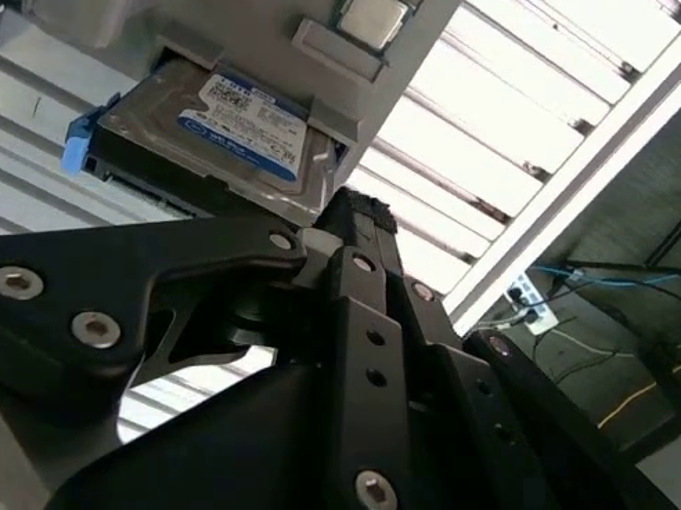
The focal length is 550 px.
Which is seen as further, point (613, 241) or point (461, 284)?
point (613, 241)

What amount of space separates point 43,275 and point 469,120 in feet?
1.068

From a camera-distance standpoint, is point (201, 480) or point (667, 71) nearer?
point (201, 480)

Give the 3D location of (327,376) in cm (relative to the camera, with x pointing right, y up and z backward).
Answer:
(-0.2, -1.9, -8.4)

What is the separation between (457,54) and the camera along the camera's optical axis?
33.9cm

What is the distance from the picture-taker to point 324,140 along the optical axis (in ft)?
1.040

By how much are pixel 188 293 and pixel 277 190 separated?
0.480 feet

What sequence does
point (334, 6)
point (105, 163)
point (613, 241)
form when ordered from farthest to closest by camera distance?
1. point (613, 241)
2. point (334, 6)
3. point (105, 163)

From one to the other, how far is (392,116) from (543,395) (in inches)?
10.92

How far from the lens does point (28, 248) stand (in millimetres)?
77

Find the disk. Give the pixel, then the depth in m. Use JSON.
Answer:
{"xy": [248, 134], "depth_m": 0.265}

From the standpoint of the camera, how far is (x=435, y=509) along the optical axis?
7.5 cm

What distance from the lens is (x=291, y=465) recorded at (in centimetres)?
7.1

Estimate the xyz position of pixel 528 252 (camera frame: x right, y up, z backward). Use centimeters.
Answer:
(13.9, 0.2, -41.2)

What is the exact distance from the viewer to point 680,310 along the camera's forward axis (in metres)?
1.433

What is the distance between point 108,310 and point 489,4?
316 millimetres

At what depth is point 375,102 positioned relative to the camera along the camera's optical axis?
0.347 meters

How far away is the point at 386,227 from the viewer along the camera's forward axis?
0.518ft
